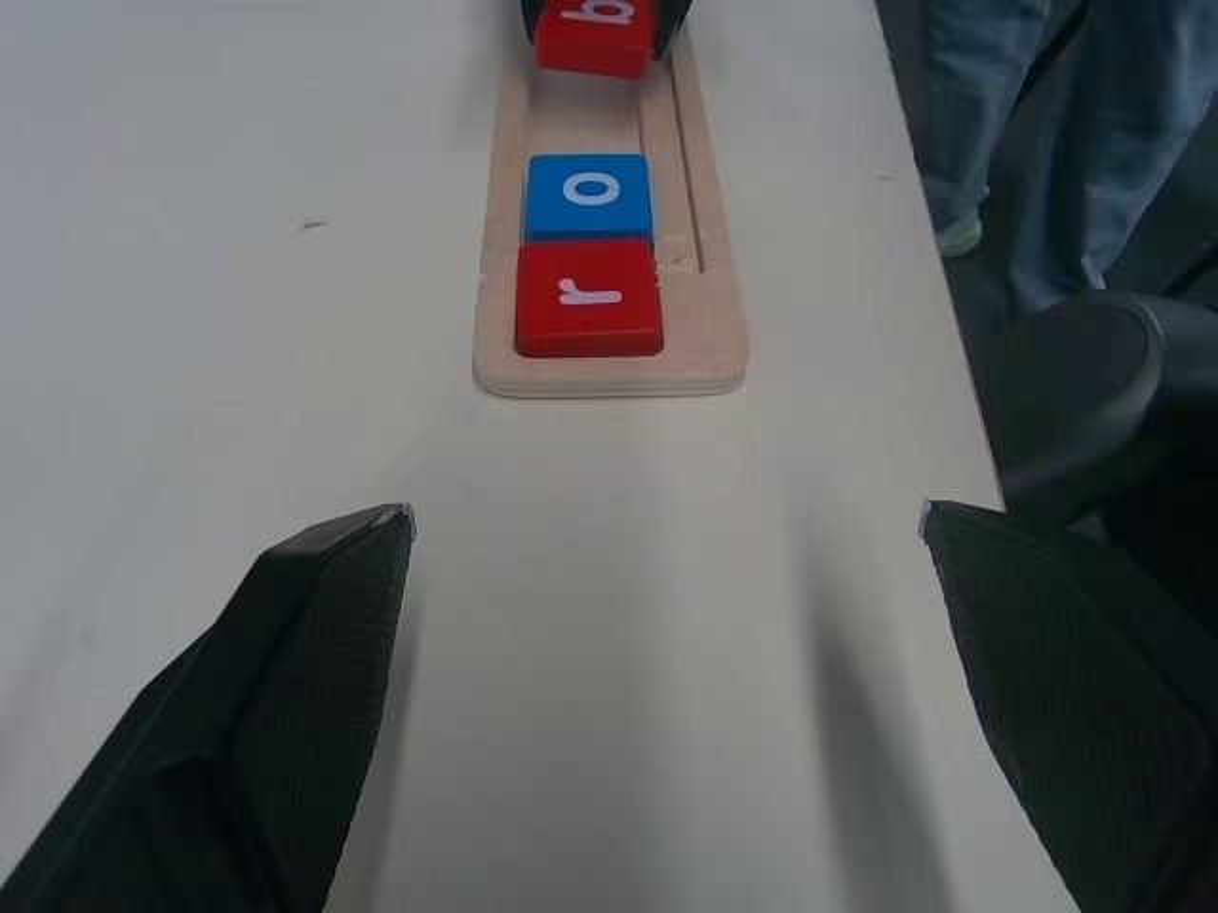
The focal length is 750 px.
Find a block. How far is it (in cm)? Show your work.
Position in the image: (585, 293)
Edge pixels: (516, 298), (659, 298)
Size in the image = 659 - 516 = 143 px
Physical size ≈ 3.1 cm
Depth = focal length × physical size / size in the image = 750 × 3.1 / 143 = 16.3 cm
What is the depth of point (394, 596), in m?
0.098
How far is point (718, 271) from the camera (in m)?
0.176
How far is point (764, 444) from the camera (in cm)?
15.6
